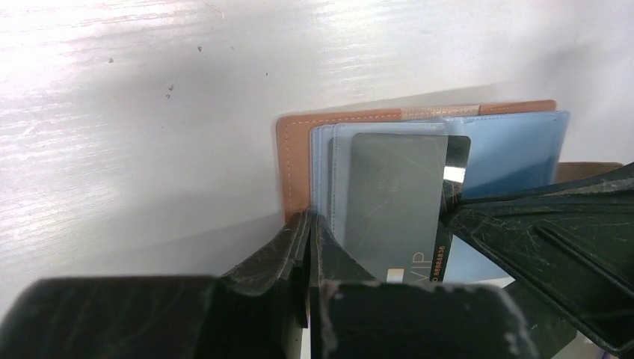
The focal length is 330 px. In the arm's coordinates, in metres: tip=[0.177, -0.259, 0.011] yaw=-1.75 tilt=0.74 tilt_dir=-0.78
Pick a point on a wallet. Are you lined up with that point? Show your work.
Wallet: pixel (296, 125)
Going straight down, the gripper lands at: (306, 215)
Gap right in the image ≈ -0.005 m
Gap up in the image ≈ 0.042 m
Image right, in the arm's axes = (cos(yaw), sin(yaw)) = (cos(-1.75), sin(-1.75)) = (-0.178, -0.984)
Image up, in the arm's axes = (-sin(yaw), cos(yaw)) = (0.984, -0.178)
Move = gap right × image right + gap up × image up = -0.005 × (-0.178, -0.984) + 0.042 × (0.984, -0.178) = (0.042, -0.003) m
New position = tip + move = (0.177, -0.259) + (0.042, -0.003) = (0.219, -0.262) m
Distance to move = √(0.042² + (-0.003)²) = 0.042 m
Lined up (within 0.02 m)? 0.042 ≥ 0.02, so no
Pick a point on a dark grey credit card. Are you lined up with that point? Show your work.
Dark grey credit card: pixel (401, 190)
Going straight down, the gripper lands at: (306, 215)
Gap right in the image ≈ 0.041 m
Gap up in the image ≈ 0.011 m
Image right, in the arm's axes = (cos(yaw), sin(yaw)) = (cos(-1.75), sin(-1.75)) = (-0.178, -0.984)
Image up, in the arm's axes = (-sin(yaw), cos(yaw)) = (0.984, -0.178)
Move = gap right × image right + gap up × image up = 0.041 × (-0.178, -0.984) + 0.011 × (0.984, -0.178) = (0.004, -0.042) m
New position = tip + move = (0.177, -0.259) + (0.004, -0.042) = (0.181, -0.301) m
Distance to move = √(0.004² + (-0.042)²) = 0.042 m
Lined up (within 0.02 m)? 0.042 ≥ 0.02, so no
